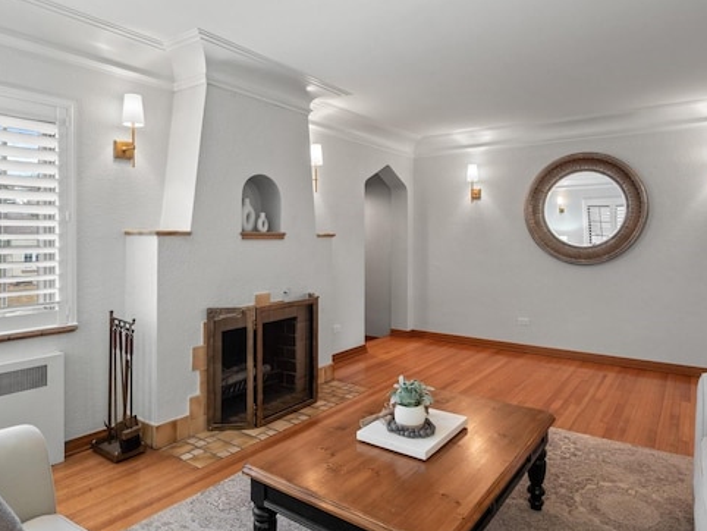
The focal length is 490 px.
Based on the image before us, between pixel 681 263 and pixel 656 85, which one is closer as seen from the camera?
pixel 656 85

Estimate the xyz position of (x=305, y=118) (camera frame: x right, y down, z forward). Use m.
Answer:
(-0.40, -1.24, 4.09)

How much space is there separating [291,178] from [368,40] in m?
1.29

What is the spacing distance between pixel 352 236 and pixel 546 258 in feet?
7.07

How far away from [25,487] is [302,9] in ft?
8.03

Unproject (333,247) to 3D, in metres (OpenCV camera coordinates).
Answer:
(-0.20, -0.19, 5.05)

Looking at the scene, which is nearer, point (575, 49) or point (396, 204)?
point (575, 49)

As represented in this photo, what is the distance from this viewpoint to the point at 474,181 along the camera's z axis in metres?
5.85

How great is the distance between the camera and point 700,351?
4707 mm

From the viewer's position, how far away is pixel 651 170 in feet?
16.0

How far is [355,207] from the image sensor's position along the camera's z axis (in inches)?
209

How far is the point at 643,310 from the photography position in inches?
196

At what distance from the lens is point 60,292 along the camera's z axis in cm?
292

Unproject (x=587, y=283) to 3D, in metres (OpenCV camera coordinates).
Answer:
(2.46, 0.18, 5.25)

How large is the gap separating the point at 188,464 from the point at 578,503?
2080 millimetres

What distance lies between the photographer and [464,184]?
5998 millimetres

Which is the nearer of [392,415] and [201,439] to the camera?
[392,415]

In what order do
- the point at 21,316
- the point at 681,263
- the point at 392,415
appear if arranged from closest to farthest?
the point at 392,415, the point at 21,316, the point at 681,263

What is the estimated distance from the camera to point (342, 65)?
347 cm

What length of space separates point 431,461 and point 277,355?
7.50ft

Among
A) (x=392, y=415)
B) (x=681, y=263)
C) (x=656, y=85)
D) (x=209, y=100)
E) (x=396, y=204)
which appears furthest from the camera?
(x=396, y=204)

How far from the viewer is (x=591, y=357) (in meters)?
5.24

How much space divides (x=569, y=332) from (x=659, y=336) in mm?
816
